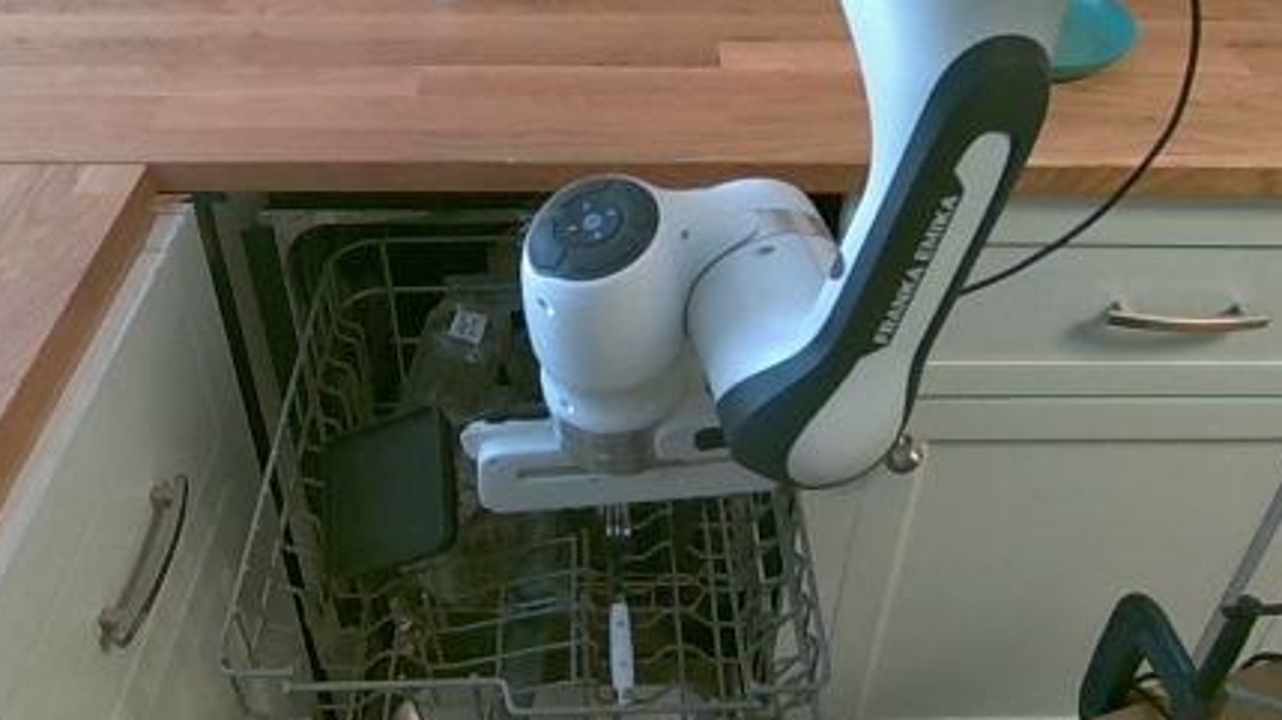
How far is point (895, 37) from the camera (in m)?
0.50
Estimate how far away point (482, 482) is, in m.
0.75
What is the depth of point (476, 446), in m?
0.73
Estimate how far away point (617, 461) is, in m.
0.68
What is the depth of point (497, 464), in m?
0.73
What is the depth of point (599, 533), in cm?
81.0
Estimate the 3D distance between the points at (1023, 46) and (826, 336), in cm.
15.4
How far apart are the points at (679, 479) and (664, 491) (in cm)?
1.6
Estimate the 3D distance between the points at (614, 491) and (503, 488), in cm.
7.1
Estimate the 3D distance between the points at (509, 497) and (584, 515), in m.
0.06
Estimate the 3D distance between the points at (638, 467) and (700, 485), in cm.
7.5
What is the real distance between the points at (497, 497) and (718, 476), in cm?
14.2
